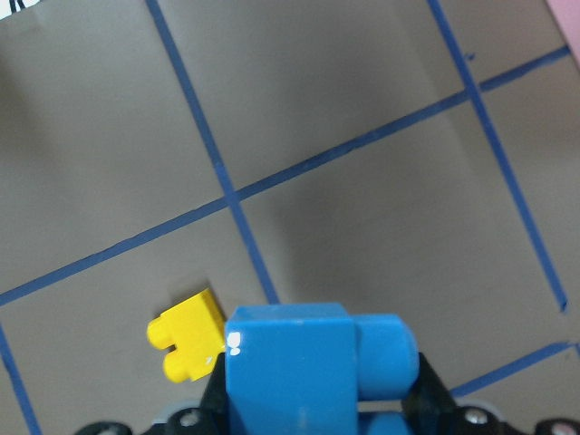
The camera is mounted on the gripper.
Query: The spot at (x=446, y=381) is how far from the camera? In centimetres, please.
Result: I'd estimate 37.7 cm.
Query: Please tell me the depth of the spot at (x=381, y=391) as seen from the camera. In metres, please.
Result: 0.128 m.
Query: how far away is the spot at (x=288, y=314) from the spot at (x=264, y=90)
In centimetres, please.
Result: Roughly 29.7 cm in a straight line.
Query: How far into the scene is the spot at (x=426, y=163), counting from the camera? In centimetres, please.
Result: The spot at (x=426, y=163) sits about 38.5 cm away.
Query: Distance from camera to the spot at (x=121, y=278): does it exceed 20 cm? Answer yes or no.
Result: yes
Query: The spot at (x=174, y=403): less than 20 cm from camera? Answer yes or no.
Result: no
